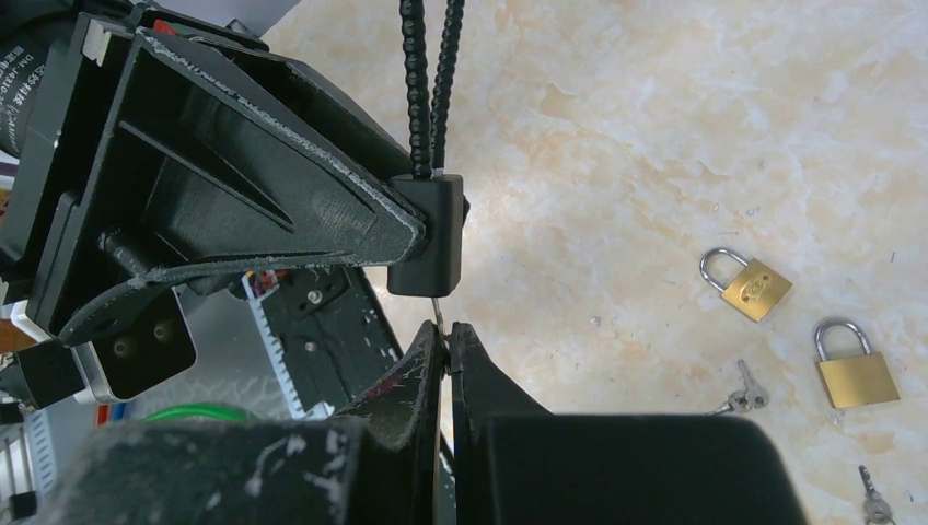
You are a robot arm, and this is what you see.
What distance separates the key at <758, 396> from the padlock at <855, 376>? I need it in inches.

Close to 2.3 in.

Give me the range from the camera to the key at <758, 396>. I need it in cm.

33.7 cm from the camera.

